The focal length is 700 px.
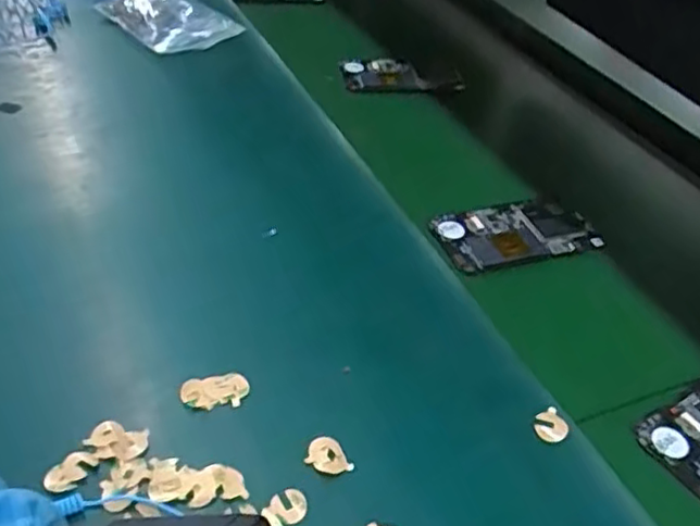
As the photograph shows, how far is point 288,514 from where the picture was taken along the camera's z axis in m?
0.342

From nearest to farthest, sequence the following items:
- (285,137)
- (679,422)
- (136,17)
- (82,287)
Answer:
(679,422), (82,287), (285,137), (136,17)

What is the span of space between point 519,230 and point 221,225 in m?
0.226

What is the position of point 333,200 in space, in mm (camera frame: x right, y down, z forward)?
(-13, -47, 527)

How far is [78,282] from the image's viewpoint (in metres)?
0.464

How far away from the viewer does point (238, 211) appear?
0.527 meters

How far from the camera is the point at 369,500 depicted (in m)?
0.349

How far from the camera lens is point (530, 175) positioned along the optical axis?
0.903m

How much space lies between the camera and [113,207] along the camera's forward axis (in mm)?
523

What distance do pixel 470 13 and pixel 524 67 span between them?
0.095 metres

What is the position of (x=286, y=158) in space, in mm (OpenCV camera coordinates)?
(-52, -85, 567)

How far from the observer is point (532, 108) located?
0.885m

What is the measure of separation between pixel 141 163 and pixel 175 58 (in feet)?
0.561

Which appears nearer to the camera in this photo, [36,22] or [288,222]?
[288,222]

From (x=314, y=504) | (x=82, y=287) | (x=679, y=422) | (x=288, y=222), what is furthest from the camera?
(x=288, y=222)

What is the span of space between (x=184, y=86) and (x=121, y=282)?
0.869 ft

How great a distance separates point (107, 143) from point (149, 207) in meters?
0.093

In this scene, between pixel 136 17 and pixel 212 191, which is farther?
pixel 136 17

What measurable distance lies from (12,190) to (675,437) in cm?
48.2

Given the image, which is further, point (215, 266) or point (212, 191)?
point (212, 191)

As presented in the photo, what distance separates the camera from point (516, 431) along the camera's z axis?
1.264 feet

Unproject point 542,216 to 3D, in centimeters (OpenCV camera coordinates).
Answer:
(15.1, -3.6, 54.6)

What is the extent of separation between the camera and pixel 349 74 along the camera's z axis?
714 mm
